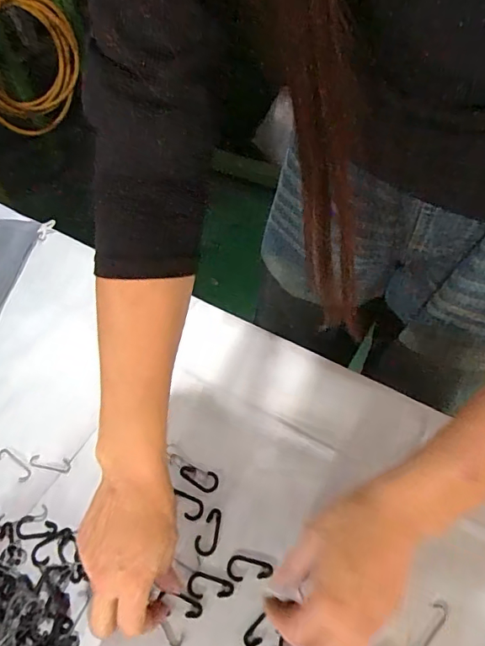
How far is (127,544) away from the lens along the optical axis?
0.339m

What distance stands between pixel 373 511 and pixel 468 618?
0.482 feet

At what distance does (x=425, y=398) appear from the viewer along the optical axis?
0.558 meters

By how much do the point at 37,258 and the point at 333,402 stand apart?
1.360ft

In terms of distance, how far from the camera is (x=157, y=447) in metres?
0.343

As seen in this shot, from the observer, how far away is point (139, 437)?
33.6cm

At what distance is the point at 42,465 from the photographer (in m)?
0.463

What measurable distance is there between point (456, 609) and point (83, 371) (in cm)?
39.4

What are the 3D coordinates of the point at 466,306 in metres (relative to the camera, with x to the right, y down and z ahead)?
(0.207, -0.017, 0.443)

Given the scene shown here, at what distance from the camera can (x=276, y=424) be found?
1.536ft

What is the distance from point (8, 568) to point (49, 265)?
1.129ft

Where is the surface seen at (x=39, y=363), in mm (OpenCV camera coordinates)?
(-225, 44, 528)

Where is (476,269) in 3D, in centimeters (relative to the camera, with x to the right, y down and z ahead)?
(20.1, -4.7, 40.7)

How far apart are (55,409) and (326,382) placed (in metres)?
0.279

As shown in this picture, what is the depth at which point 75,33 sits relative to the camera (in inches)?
55.23

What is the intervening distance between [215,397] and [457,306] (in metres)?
0.249

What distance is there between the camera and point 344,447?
45.1cm

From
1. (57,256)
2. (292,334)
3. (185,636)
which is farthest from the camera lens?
(292,334)

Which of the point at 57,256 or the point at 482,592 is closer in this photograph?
the point at 482,592

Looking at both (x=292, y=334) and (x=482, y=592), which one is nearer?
(x=482, y=592)

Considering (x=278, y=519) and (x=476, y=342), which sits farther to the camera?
(x=476, y=342)

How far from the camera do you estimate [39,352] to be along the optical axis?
0.538m

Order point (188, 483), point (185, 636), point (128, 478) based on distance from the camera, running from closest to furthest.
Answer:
point (128, 478)
point (185, 636)
point (188, 483)
